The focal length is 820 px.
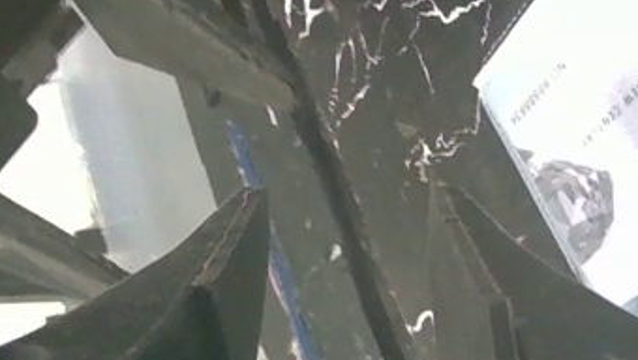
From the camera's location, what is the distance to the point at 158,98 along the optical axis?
0.541 meters

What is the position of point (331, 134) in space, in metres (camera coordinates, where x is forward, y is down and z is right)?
(0.315, -0.018, 0.005)

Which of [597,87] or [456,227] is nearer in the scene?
[456,227]

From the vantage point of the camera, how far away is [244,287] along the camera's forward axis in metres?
0.118

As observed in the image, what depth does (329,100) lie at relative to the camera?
1.013 ft

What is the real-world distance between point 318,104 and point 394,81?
0.204 feet

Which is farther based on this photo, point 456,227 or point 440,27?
point 440,27

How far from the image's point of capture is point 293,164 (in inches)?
14.15

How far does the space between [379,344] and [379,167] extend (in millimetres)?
75

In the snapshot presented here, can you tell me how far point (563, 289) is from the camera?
93mm

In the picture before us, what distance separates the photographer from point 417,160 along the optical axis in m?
0.259

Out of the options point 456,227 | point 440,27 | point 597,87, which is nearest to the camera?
point 456,227

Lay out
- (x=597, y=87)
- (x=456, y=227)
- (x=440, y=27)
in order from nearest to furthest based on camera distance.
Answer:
(x=456, y=227) < (x=597, y=87) < (x=440, y=27)

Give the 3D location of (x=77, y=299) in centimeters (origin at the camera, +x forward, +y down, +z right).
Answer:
(18.9, 2.6, -5.4)

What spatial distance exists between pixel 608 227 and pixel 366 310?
160 millimetres

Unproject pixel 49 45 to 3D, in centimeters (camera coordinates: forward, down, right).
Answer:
(23.6, -3.9, -7.7)

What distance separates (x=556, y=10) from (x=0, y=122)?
153mm

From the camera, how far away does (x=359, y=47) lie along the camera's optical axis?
0.280 meters

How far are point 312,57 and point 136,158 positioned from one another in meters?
0.352

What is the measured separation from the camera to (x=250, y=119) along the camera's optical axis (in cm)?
39.6

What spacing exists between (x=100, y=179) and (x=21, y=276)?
62.1 cm

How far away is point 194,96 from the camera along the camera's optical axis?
1.525 ft
